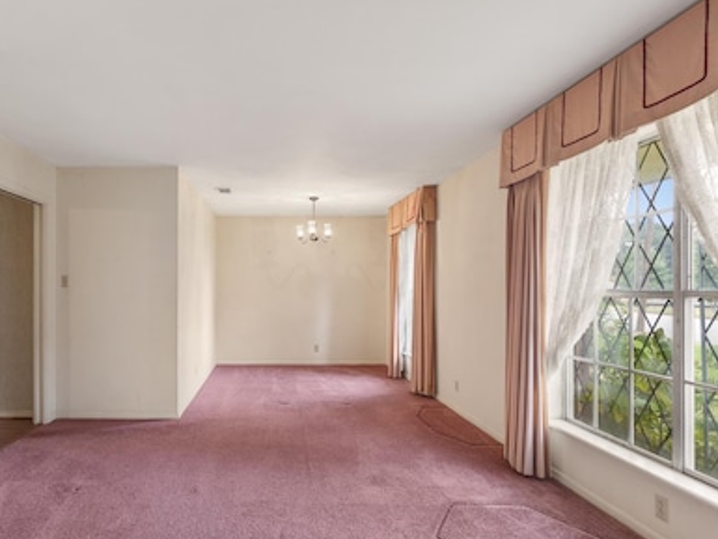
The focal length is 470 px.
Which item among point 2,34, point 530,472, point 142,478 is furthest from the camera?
point 530,472

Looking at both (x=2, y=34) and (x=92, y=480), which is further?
(x=92, y=480)

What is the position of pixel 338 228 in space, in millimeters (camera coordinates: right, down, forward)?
(-451, -691, 8162)

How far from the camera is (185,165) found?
443 cm

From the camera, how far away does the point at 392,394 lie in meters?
6.02

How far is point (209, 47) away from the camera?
7.52 ft

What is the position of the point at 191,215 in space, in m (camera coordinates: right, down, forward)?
(-2.01, -0.63, 5.22)

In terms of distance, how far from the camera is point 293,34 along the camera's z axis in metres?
2.26

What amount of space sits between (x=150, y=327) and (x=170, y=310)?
270 millimetres

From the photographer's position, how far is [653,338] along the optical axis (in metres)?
3.03

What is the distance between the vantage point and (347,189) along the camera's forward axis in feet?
19.5

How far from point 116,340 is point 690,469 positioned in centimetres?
440

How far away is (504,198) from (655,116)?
1.80 metres

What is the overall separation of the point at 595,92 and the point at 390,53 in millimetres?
1190

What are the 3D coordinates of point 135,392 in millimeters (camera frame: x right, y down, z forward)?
(-2286, 1255, 4318)

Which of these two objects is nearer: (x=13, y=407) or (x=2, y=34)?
(x=2, y=34)

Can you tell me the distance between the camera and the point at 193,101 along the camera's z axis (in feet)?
9.58

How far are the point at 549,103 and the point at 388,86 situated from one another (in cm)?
111

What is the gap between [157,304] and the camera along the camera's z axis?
438 centimetres

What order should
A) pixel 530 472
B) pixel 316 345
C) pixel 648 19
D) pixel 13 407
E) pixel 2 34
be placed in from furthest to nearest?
pixel 316 345 → pixel 13 407 → pixel 530 472 → pixel 648 19 → pixel 2 34

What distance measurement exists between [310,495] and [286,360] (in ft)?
16.7

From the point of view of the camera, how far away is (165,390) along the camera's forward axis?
4376mm

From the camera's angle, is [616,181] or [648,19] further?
[616,181]
